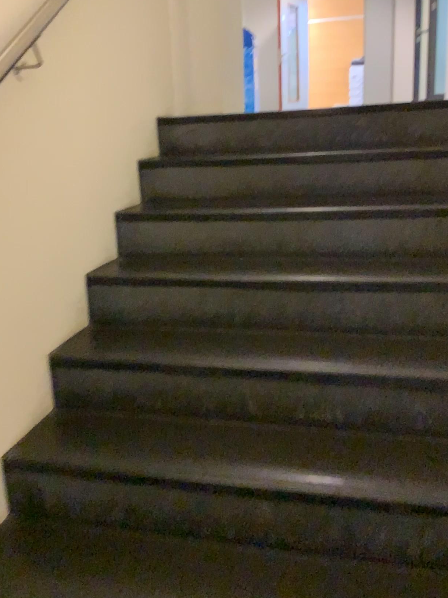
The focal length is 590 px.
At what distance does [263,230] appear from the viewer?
198 cm

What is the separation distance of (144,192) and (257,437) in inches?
45.7

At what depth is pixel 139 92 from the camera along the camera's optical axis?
237 cm

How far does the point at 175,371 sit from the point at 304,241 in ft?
2.13

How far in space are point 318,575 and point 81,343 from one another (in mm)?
929

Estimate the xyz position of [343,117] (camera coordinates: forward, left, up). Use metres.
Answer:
(2.35, -0.48, 0.73)

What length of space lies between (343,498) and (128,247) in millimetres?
1150

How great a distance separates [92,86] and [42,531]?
1.36 meters

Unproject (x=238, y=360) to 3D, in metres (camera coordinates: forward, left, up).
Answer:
(1.63, -0.04, -0.17)

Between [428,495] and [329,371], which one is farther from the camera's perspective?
[329,371]

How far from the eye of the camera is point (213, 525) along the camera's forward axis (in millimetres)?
1367

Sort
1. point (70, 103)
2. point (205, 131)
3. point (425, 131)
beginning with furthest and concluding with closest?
1. point (205, 131)
2. point (425, 131)
3. point (70, 103)

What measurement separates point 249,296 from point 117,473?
652 millimetres

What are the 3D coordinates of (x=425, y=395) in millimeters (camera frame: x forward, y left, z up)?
(1472, -494, -237)

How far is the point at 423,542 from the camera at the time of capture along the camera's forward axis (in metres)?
1.26

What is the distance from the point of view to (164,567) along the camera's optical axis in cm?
133

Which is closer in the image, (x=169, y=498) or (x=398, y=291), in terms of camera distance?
(x=169, y=498)

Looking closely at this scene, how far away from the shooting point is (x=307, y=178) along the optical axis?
2150 mm

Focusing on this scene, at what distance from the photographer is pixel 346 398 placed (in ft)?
4.96

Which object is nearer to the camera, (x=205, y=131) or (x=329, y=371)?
(x=329, y=371)

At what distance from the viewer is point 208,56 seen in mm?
2638

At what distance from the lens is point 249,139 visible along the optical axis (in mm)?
2419

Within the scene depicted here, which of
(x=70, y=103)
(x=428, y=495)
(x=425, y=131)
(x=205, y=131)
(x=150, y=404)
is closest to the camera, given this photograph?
(x=428, y=495)
